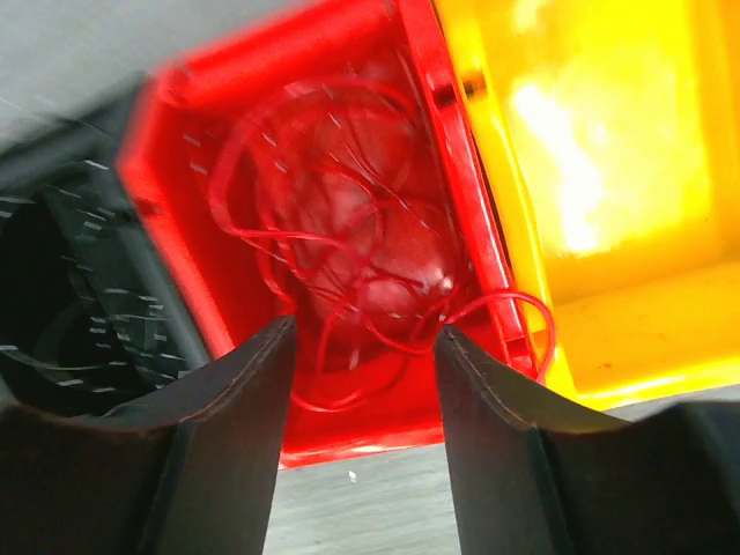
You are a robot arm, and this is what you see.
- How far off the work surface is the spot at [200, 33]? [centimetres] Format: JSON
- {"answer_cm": 0.0}
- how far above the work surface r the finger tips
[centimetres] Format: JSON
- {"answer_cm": 9.1}
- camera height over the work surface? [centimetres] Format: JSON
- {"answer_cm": 22.3}
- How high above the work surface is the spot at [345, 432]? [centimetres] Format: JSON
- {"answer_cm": 7.1}
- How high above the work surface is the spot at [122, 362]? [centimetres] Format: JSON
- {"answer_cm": 2.4}
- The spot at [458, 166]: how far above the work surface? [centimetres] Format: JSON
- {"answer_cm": 7.5}
